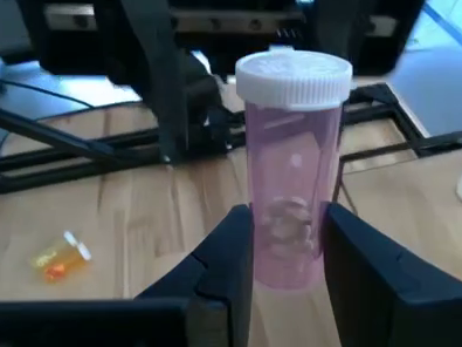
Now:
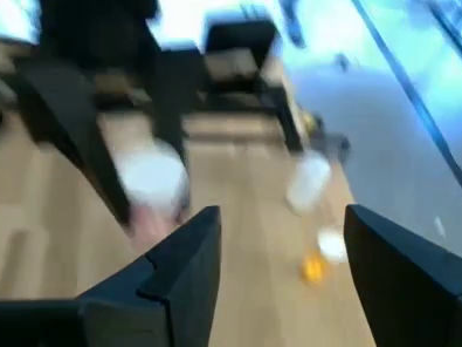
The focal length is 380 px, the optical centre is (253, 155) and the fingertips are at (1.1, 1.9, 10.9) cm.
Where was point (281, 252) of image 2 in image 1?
out of view
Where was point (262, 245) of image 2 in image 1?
[455, 246]
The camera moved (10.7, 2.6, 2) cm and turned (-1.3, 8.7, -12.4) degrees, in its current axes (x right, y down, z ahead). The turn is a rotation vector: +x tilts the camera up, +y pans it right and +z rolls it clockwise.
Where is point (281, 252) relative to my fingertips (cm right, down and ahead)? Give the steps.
Same point in image 1: out of view, so can't triangulate
Depth by eye ≈ 36.7 cm
Right of the camera = (x - centre x) · depth / focal length = (281 - 253) · 36.7 / 380 = 2.7 cm
Down from the camera = (y - centre y) · depth / focal length = (252 - 155) · 36.7 / 380 = 9.4 cm
Offset = (right, down, depth) - fingertips = (2.7, 9.4, 36.7) - (1.1, 1.9, 10.9) = (1.6, 7.5, 25.8) cm
Between the fingers? no
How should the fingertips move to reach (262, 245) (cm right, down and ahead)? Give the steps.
Same point in image 1: (455, 246)
Lens distortion: small
With the camera's turn undone = (455, 246) rotated by (1.3, -8.7, 12.4) degrees = (364, 264)
Disparity in x = 364 - 262 = 102 px
Pixels from centre = 364 - 253 = 111 px
Depth = (focal length · move right - pixels from centre · move ahead) / disparity = (380 · 10.7 - 111 · 2) / 102 = (4066 - 222) / 102 = 3844 / 102 = 37.7 cm
Right of the camera = (x - centre x) · depth / focal length = (262 - 253) · 37.7 / 380 = 0.9 cm
Down from the camera = (y - centre y) · depth / focal length = (245 - 155) · 37.7 / 380 = 8.9 cm
Offset = (right, down, depth) - fingertips = (0.9, 8.9, 37.7) - (1.1, 1.9, 10.9) = (-0.2, 7.0, 26.8) cm
Between the fingers? no
